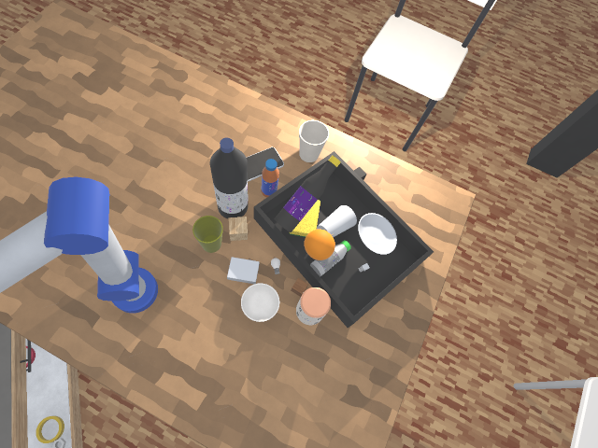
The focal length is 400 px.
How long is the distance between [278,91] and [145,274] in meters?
1.70

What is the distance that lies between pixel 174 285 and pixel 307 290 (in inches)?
14.16

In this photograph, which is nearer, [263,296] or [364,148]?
[263,296]

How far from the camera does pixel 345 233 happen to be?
1.15 meters

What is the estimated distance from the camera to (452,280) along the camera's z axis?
2034 mm

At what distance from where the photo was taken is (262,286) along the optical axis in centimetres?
104.5

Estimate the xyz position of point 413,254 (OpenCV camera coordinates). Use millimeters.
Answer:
(326, 87, 1142)

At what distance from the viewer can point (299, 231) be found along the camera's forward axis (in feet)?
3.62

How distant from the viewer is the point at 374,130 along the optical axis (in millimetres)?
2365

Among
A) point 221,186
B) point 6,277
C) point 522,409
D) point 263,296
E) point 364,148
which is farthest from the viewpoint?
point 522,409

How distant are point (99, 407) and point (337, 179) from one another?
1375 mm

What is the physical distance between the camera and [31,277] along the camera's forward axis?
1.00 metres

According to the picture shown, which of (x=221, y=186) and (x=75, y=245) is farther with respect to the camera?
(x=221, y=186)

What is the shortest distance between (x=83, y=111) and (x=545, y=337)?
2205mm

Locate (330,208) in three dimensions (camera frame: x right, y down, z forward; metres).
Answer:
(0.092, -0.045, 1.177)

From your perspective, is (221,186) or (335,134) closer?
(221,186)

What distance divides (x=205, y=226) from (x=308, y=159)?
384 mm

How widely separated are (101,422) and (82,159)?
1.12 m

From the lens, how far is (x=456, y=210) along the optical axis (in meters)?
1.22

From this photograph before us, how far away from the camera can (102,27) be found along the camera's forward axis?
1.37 m

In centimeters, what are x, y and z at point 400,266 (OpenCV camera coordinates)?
(28.5, 12.0, 112.7)

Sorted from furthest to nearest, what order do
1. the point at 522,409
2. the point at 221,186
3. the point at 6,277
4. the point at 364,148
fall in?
1. the point at 522,409
2. the point at 364,148
3. the point at 221,186
4. the point at 6,277

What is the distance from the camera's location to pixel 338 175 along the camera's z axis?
121.4cm
